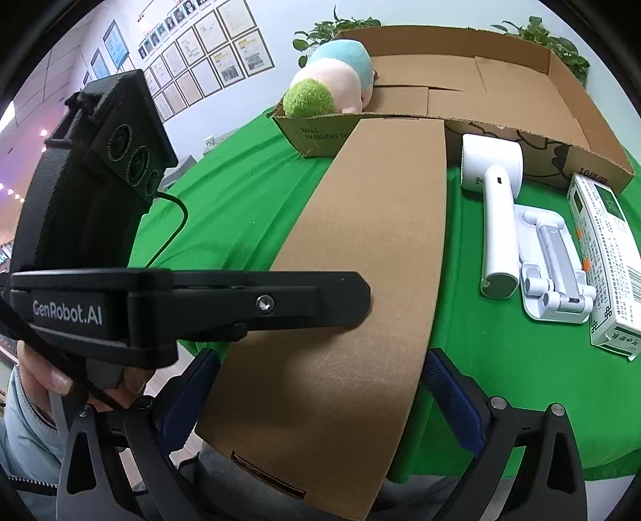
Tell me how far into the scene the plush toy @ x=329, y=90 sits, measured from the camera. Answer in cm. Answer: 22.2 cm
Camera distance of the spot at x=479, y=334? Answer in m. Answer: 0.128 m
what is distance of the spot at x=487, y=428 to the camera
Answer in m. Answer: 0.054 m
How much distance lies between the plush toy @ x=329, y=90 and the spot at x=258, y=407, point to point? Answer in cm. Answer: 30.0 cm
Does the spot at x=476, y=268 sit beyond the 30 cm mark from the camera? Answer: no
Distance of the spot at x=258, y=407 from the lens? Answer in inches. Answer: 3.7 in
